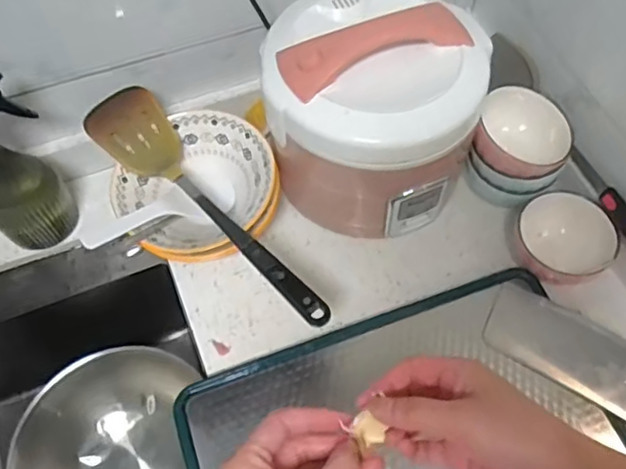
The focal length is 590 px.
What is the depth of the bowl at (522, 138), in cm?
69.7
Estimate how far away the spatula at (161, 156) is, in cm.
62.8
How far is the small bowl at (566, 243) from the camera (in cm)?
70.2
